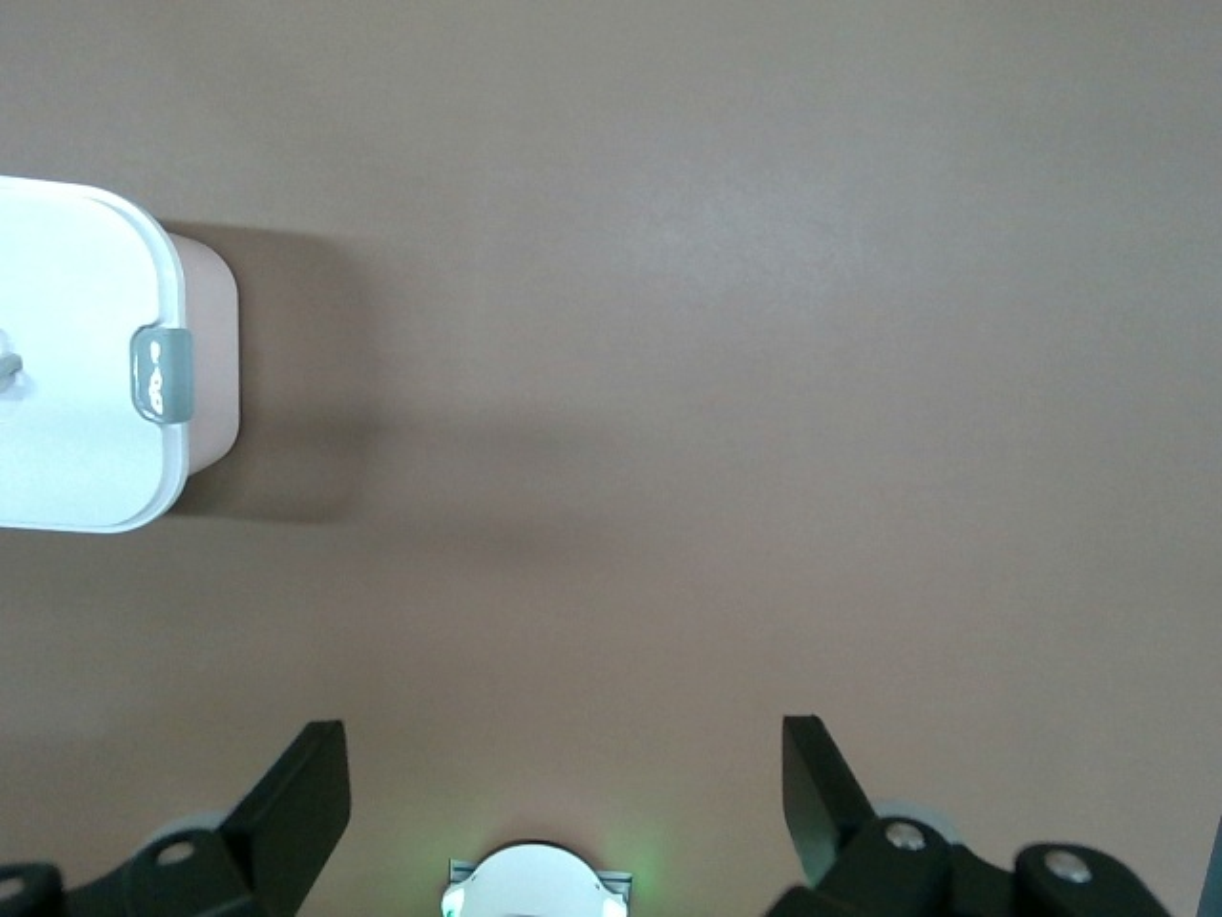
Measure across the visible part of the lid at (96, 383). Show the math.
Physical size ≈ 23.4 cm
Opposite edges: (96, 190), (96, 530)
Apparent size = 530 − 190 = 340 px
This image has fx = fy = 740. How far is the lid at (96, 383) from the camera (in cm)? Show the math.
Distance = focal length × physical size / apparent size = 740 × 23.4 / 340 = 50.9 cm
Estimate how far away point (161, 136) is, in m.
0.61
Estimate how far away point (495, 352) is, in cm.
64.5
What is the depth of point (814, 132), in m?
0.60
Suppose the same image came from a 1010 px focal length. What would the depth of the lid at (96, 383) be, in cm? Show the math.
Distance = focal length × physical size / apparent size = 1010 × 23.4 / 340 = 69.5 cm
